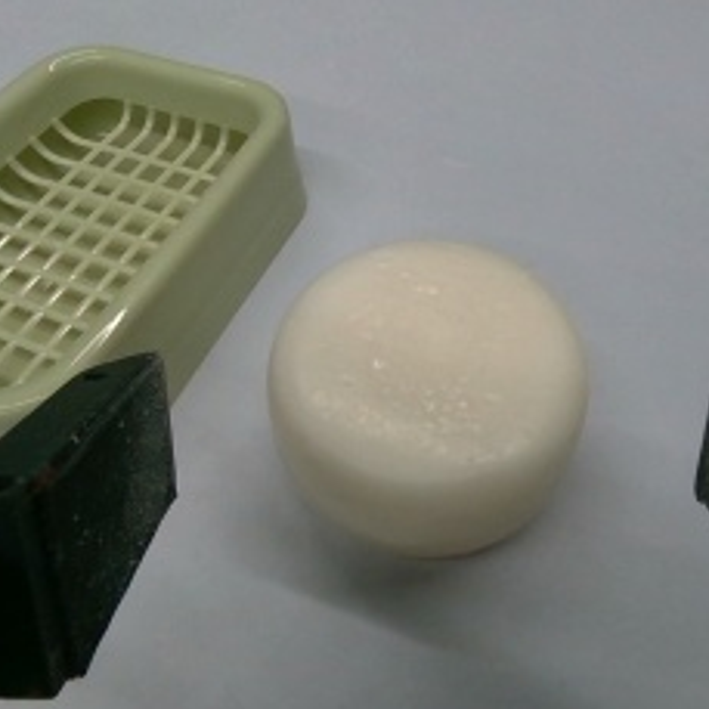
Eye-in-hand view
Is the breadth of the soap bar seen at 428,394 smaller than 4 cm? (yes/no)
No.

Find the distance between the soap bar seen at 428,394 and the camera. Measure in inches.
5.0 in.

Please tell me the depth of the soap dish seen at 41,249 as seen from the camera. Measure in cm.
18.0 cm.

